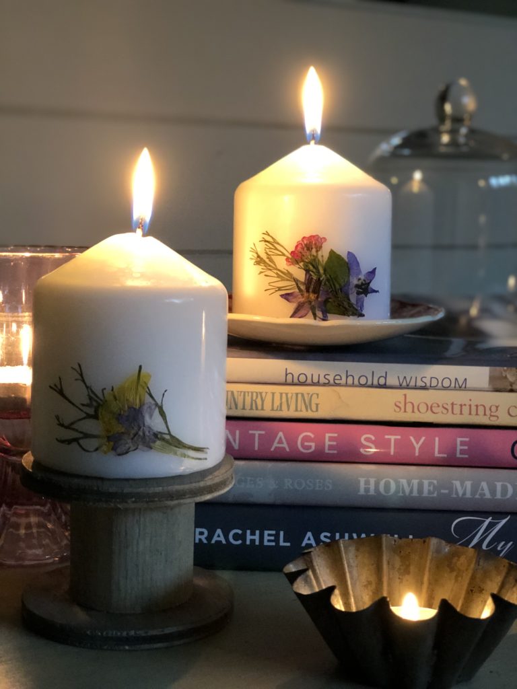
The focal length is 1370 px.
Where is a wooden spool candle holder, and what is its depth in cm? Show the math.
Position in the image: (129, 562)
Edges: (46, 636), (232, 461)
Size in pixels = sqrt((232 - 46)^2 + (636 - 461)^2) = 255 px
Actual size ≈ 10.0 cm
Distance from the camera = focal length * actual size / size in pixels = 1370 * 10.0 / 255 = 53.7 cm
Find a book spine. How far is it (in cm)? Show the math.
Position in the image: (358, 374)
Edges: (226, 370), (489, 378)
Size in pixels = sqrt((489 - 226)^2 + (378 - 370)^2) = 263 px
Actual size ≈ 11.6 cm
Distance from the camera = focal length * actual size / size in pixels = 1370 * 11.6 / 263 = 60.4 cm
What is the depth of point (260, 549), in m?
0.614
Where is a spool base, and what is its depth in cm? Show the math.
Position in the image: (123, 627)
Edges: (24, 616), (229, 614)
Size in pixels = sqrt((229 - 24)^2 + (616 - 614)^2) = 205 px
Actual size ≈ 8.0 cm
Distance from the camera = focal length * actual size / size in pixels = 1370 * 8.0 / 205 = 53.5 cm
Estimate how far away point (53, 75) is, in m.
0.794
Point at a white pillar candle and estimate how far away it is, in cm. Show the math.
Position in the image: (130, 364)
Edges: (125, 478), (140, 217)
Size in pixels = sqrt((140 - 125)^2 + (478 - 217)^2) = 261 px
Actual size ≈ 9.9 cm
Distance from the camera = focal length * actual size / size in pixels = 1370 * 9.9 / 261 = 52.0 cm
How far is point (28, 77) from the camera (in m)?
0.787
